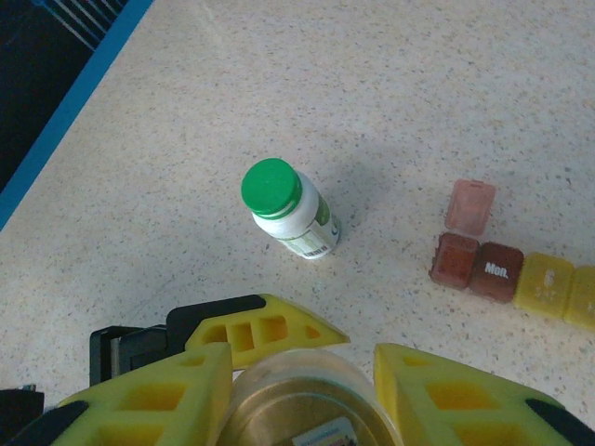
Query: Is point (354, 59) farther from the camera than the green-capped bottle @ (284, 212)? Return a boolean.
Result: true
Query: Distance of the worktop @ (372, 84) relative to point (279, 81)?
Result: The straight-line distance between point (279, 81) and the worktop @ (372, 84) is 4.3 inches.
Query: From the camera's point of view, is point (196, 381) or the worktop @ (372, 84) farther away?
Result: Looking at the worktop @ (372, 84) and point (196, 381), the one further back is the worktop @ (372, 84).
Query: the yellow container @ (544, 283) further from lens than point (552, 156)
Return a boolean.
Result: false
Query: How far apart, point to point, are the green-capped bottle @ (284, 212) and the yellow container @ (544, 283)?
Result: The estimated distance from the yellow container @ (544, 283) to the green-capped bottle @ (284, 212) is 7.0 inches.
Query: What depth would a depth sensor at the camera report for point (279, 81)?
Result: Point (279, 81) lies at roughly 16.5 inches from the camera.
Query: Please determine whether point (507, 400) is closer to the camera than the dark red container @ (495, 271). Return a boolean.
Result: true
